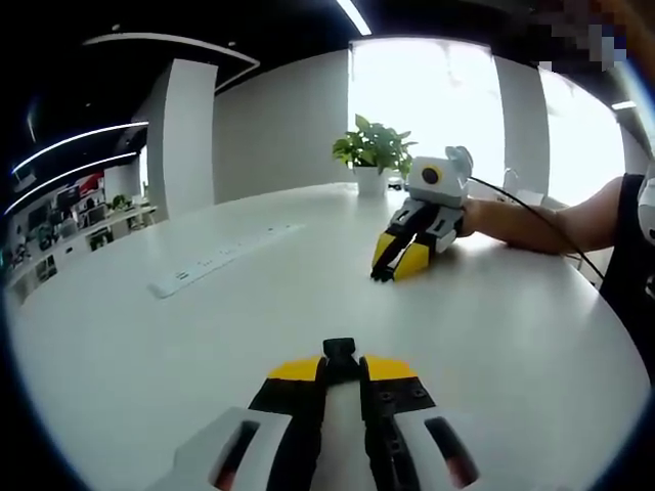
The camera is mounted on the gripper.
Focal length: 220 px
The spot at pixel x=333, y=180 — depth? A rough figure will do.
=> About 237 cm.
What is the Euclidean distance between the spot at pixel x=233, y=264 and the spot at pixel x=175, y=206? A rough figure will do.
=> The distance is about 220 cm.
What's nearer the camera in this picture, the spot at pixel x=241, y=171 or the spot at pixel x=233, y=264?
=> The spot at pixel x=233, y=264 is closer.
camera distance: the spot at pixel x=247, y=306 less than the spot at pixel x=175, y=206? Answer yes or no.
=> yes
